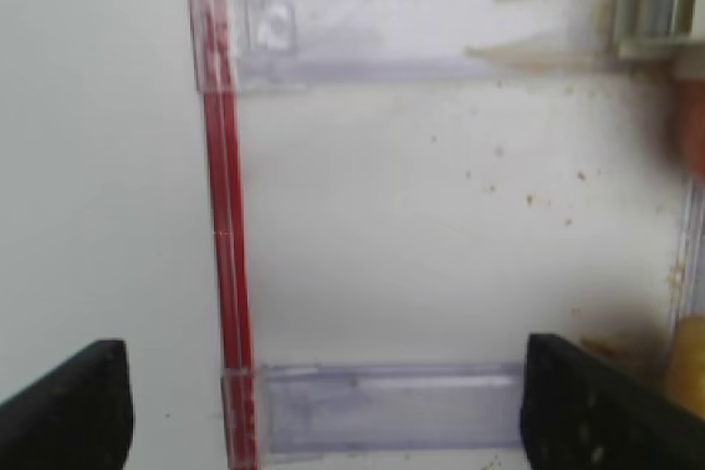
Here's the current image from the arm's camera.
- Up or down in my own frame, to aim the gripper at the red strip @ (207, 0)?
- It's up.
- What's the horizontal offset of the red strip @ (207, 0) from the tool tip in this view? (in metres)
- About 0.037 m left, I think.
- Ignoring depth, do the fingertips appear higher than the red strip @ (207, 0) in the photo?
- No.
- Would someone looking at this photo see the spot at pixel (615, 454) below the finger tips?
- Yes.
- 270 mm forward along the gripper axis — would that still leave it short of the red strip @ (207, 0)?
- No.
